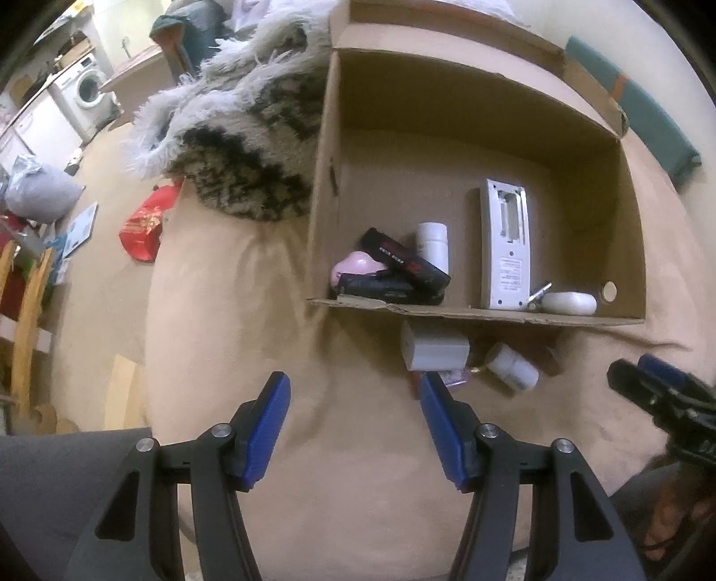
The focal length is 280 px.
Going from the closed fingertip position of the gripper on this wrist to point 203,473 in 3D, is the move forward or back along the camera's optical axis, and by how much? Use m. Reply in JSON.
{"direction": "back", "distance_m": 0.076}

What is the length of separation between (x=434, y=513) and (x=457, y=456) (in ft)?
0.52

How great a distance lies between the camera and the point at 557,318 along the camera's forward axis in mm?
148

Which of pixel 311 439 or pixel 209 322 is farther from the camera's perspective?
pixel 209 322

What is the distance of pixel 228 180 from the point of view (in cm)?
23.4

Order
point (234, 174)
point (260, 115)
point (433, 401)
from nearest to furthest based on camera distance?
1. point (433, 401)
2. point (260, 115)
3. point (234, 174)

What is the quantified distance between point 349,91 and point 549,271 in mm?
256

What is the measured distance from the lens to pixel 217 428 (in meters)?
0.07

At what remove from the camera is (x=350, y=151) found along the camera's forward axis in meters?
0.23

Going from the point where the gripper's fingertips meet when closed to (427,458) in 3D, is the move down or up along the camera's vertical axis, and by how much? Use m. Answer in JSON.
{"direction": "down", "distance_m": 0.084}

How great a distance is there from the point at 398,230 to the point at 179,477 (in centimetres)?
23.0

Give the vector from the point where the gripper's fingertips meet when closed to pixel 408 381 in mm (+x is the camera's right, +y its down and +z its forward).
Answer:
(42, 25, 72)

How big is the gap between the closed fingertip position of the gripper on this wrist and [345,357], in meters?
0.08

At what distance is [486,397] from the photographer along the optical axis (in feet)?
0.65

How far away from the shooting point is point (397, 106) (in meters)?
0.20

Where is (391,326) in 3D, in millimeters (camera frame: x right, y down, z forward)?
(29, 18, 217)

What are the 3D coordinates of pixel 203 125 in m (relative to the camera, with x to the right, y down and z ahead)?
(-0.141, -0.167, 0.189)

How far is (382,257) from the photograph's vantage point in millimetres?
217

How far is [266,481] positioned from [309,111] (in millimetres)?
309

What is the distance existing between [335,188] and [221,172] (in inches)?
4.90

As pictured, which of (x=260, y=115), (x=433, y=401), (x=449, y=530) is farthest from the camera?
(x=260, y=115)

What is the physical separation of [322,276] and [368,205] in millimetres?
101

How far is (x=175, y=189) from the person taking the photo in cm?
78.0

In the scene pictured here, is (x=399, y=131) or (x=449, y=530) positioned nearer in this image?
(x=449, y=530)

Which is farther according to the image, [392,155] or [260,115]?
[392,155]

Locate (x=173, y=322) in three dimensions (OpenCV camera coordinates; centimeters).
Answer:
(-16.7, 1.7, 21.4)

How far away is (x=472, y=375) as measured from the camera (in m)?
0.20
